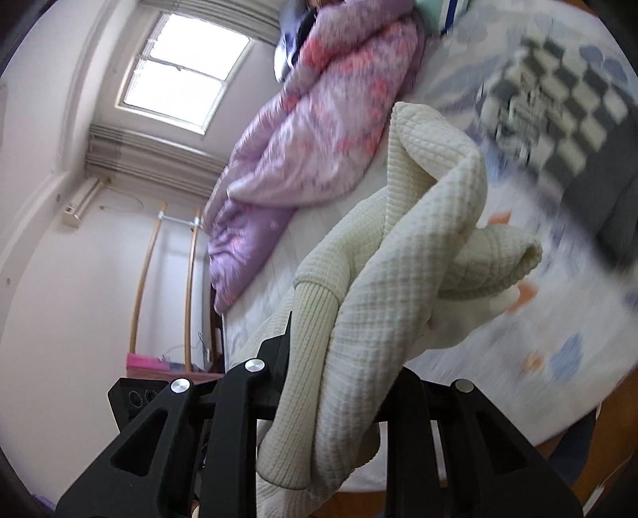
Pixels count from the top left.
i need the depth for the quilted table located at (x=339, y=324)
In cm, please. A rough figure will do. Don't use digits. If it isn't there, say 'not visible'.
not visible
